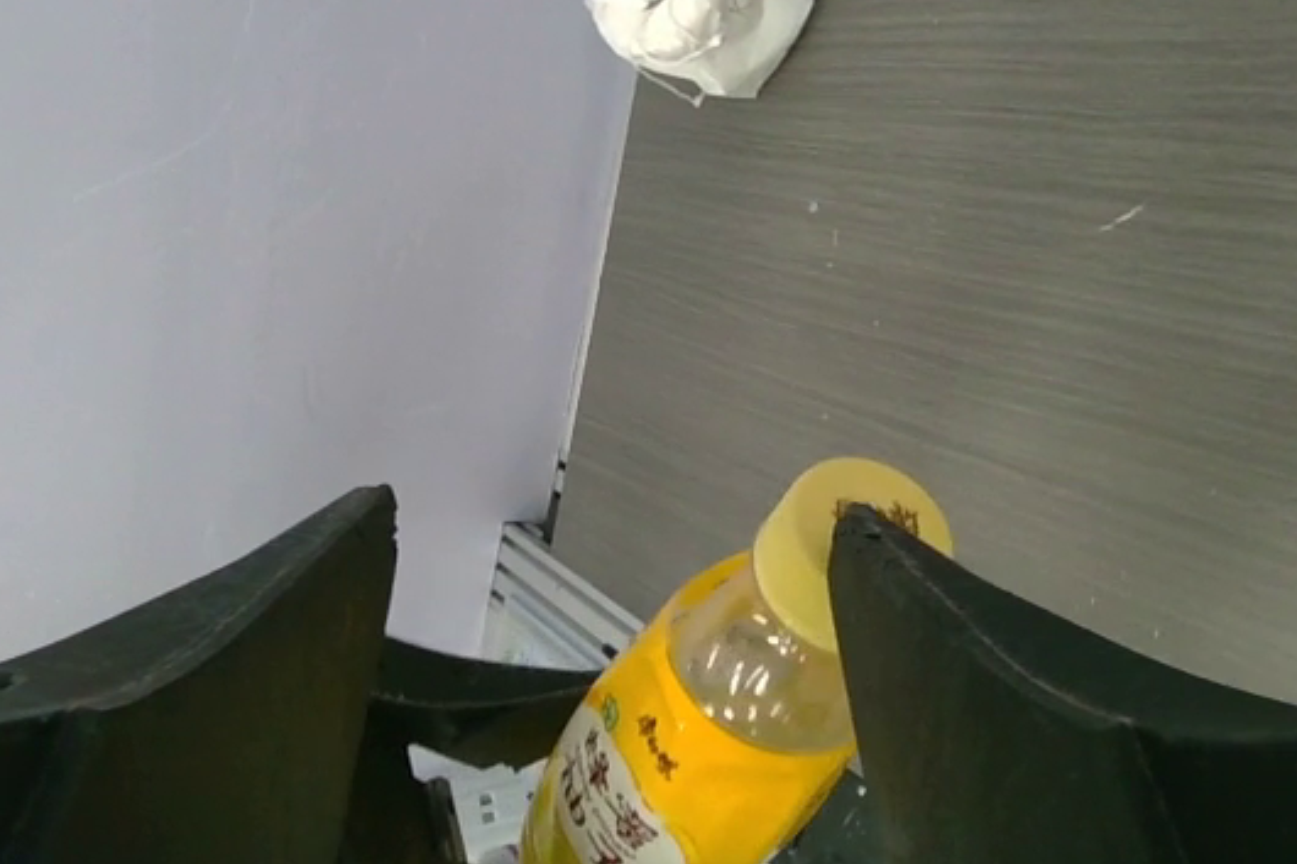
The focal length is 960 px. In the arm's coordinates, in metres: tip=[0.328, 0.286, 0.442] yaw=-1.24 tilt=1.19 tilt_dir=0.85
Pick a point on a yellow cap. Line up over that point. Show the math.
Yellow cap: at (794, 544)
Spot straight below the gripper: (789, 512)
Gap right in the image ≈ 0.002 m
Gap up in the image ≈ -0.006 m
Image right, in the arm's axes = (cos(yaw), sin(yaw)) = (cos(-1.24), sin(-1.24)) = (0.325, -0.946)
Image up, in the arm's axes = (-sin(yaw), cos(yaw)) = (0.946, 0.325)
Move = gap right * image right + gap up * image up = 0.002 * (0.325, -0.946) + (-0.006) * (0.946, 0.325) = (-0.005, -0.004) m
Goal = tip + move = (0.328, 0.286) + (-0.005, -0.004) = (0.323, 0.282) m
Length of the move = sqrt((-0.005)^2 + (-0.004)^2) = 0.006 m
Lined up before moving (within 0.02 m)? 0.006 < 0.02, so yes
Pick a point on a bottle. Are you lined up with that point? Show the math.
Bottle: at (710, 740)
Spot straight below the gripper: (789, 512)
Gap right in the image ≈ -0.025 m
Gap up in the image ≈ -0.048 m
Image right, in the arm's axes = (cos(yaw), sin(yaw)) = (cos(-1.24), sin(-1.24)) = (0.325, -0.946)
Image up, in the arm's axes = (-sin(yaw), cos(yaw)) = (0.946, 0.325)
Move = gap right * image right + gap up * image up = -0.025 * (0.325, -0.946) + (-0.048) * (0.946, 0.325) = (-0.054, 0.008) m
Goal = tip + move = (0.328, 0.286) + (-0.054, 0.008) = (0.274, 0.294) m
Length of the move = sqrt((-0.054)^2 + 0.008^2) = 0.055 m
Lined up (within 0.02 m)? 0.055 >= 0.02, so no
